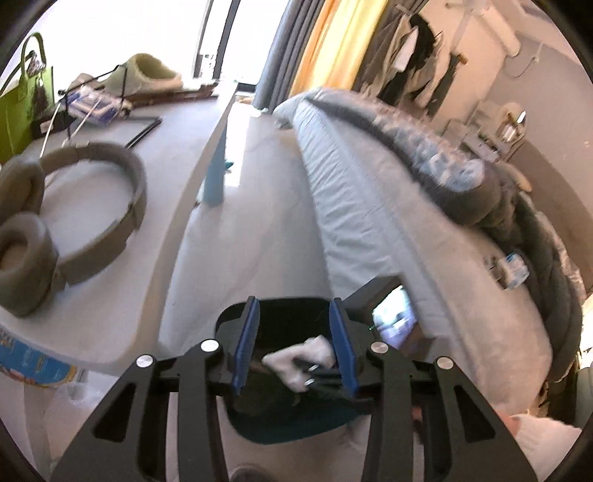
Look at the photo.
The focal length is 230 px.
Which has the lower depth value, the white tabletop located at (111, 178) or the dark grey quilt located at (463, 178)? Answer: Between the white tabletop located at (111, 178) and the dark grey quilt located at (463, 178), the lens is nearest to the white tabletop.
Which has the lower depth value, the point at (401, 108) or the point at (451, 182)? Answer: Between the point at (401, 108) and the point at (451, 182), the lens is nearest to the point at (451, 182).
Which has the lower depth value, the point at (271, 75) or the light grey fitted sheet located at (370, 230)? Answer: Between the point at (271, 75) and the light grey fitted sheet located at (370, 230), the lens is nearest to the light grey fitted sheet located at (370, 230).
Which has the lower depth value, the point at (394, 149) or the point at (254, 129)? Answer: Between the point at (394, 149) and the point at (254, 129), the lens is nearest to the point at (394, 149).
